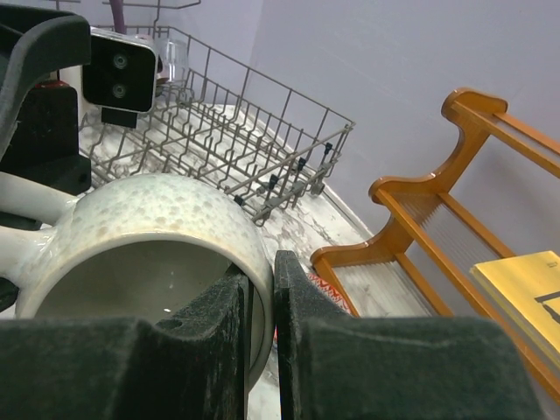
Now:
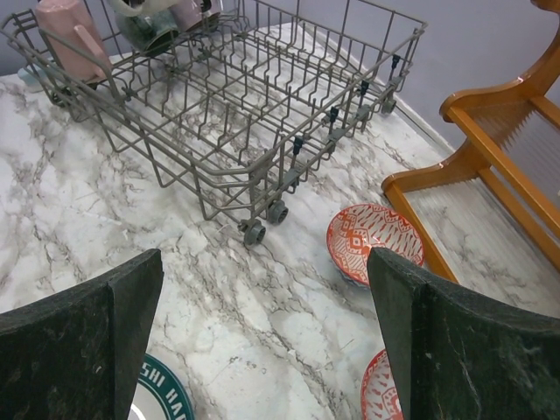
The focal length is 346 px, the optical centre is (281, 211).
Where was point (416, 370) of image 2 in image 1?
on the gripper
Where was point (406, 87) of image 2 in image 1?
[333, 175]
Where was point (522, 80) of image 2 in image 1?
[434, 175]
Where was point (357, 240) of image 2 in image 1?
hidden
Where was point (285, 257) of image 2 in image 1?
hidden
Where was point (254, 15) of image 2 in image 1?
[200, 89]
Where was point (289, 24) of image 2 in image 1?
[233, 104]
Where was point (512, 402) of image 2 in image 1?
on the gripper
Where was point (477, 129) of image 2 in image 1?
[401, 210]
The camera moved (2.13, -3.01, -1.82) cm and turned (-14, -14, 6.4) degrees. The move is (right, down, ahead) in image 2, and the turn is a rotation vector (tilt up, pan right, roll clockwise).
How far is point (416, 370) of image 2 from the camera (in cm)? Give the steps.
In image 1: it moves with the camera, so can't triangulate
Depth ≈ 10.0 cm
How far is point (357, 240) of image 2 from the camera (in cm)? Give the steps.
In image 1: hidden, so can't triangulate
Depth ≈ 46.6 cm
